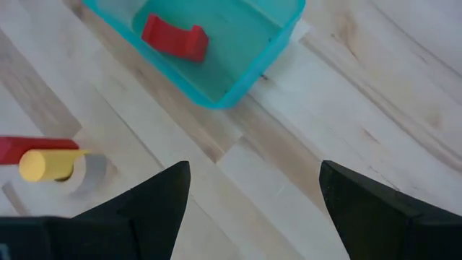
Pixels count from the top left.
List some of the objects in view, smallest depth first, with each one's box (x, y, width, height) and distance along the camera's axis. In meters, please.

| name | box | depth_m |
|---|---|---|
| red toy block | [0, 136, 79, 29] | 0.210 |
| yellow cylinder block | [19, 150, 70, 32] | 0.216 |
| red toy block | [141, 14, 68, 48] | 0.231 |
| teal plastic bin | [84, 0, 221, 109] | 0.255 |

